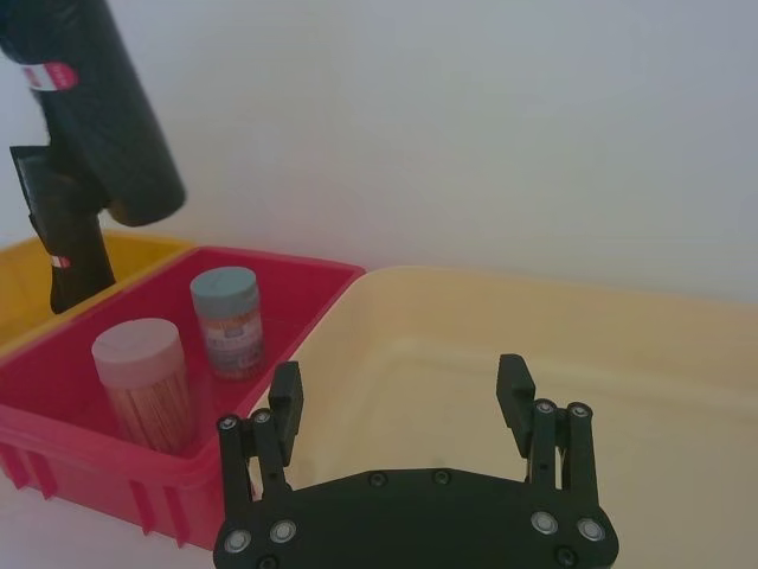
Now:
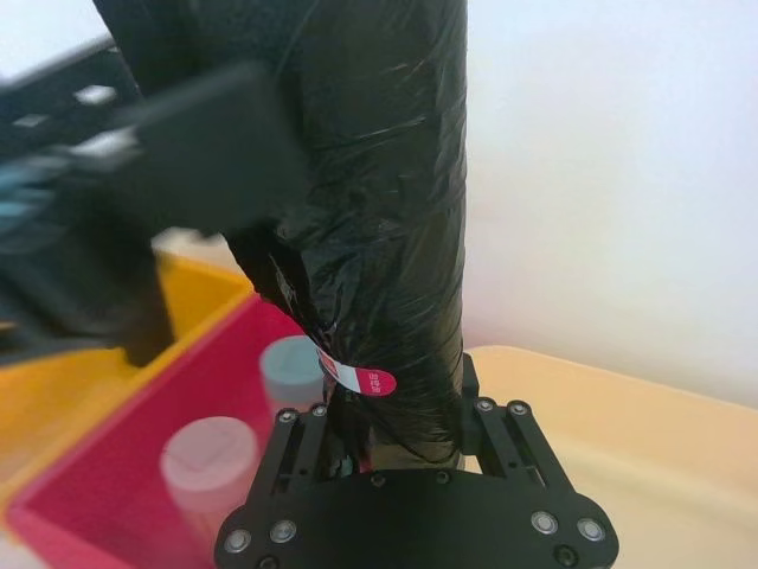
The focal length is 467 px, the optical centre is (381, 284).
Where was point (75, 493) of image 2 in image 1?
[12, 394]
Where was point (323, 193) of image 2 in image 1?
moved
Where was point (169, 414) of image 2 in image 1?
hidden
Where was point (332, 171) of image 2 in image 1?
moved
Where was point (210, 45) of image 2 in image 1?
out of view
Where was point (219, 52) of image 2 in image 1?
out of view
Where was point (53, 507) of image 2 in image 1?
out of view
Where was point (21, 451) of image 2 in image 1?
out of view
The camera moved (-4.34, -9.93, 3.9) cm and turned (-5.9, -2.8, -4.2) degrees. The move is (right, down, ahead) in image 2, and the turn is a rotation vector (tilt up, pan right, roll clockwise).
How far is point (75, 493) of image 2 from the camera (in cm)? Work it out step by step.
Match in image 1: (12, 394)
Lens distortion: small
With the camera's turn undone = (12, 394) rotated by (5.9, 2.8, 4.2) degrees = (48, 316)
Parallax in y = 316 − 493 = -177 px
Pixels from centre = 316 − 284 = 32 px
Depth = (focal length × move down − pixels from centre × move ahead) / parallax = (467 × (-9.93) − 32 × 3.9) / (-177) = (-4637.31 − 124.8) / (-177) = -4762.11 / (-177) = 26.9 cm
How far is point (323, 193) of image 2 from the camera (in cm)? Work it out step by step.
Match in image 1: it moved, so can't triangulate
Depth by eye ≈ 8.2 cm
